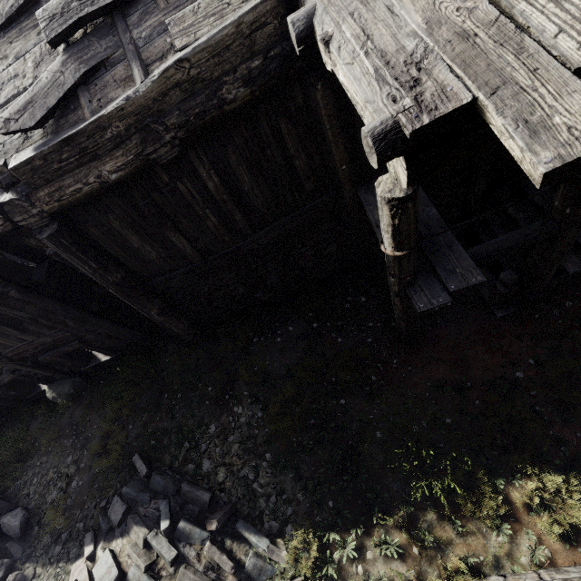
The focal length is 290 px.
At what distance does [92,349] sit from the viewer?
7.89m

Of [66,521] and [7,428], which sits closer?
[66,521]

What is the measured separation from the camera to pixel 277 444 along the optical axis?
5941 mm

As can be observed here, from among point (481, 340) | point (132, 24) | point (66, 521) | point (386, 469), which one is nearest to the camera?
point (132, 24)

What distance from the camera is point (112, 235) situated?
5262 mm

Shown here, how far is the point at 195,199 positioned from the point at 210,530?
19.8 feet

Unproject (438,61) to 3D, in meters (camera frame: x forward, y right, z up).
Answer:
(2.23, 1.14, 1.76)

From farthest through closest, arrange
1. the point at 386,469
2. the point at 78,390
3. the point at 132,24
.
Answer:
1. the point at 78,390
2. the point at 386,469
3. the point at 132,24

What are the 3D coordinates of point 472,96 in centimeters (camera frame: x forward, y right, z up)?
(205, 129, 137)

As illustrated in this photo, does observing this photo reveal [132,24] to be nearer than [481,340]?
Yes

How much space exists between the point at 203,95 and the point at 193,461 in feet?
22.4

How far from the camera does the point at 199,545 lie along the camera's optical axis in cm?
523

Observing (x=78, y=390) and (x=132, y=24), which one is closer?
(x=132, y=24)

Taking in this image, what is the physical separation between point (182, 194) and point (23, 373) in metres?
7.47

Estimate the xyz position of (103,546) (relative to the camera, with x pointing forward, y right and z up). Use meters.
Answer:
(5.76, -3.70, -5.08)

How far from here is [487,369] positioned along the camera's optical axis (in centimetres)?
539

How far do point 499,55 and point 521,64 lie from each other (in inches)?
6.7

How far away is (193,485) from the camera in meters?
5.96

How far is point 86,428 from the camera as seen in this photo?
7.88m

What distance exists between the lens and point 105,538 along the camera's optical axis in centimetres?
591

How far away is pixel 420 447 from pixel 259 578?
140 inches

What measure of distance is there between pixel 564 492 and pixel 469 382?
181 cm

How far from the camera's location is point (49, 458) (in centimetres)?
782
